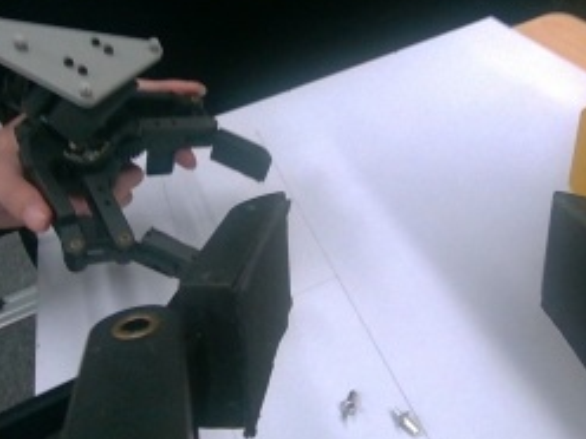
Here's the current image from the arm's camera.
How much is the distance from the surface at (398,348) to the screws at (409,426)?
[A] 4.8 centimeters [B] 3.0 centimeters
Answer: [A] 4.8 centimeters
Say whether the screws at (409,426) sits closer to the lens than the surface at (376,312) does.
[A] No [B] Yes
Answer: [B] Yes
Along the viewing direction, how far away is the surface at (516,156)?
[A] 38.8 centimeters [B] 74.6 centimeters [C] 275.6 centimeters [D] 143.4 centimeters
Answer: [A] 38.8 centimeters
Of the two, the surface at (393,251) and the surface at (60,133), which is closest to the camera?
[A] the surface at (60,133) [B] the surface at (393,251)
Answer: [A] the surface at (60,133)
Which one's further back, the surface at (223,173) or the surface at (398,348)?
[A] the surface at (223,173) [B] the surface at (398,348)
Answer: [A] the surface at (223,173)
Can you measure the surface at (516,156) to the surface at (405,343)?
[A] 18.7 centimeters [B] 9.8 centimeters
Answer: [A] 18.7 centimeters
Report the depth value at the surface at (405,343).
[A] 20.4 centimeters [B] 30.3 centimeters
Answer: [B] 30.3 centimeters
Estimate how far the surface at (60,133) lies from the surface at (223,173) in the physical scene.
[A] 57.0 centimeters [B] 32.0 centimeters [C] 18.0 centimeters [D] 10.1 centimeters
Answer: [C] 18.0 centimeters
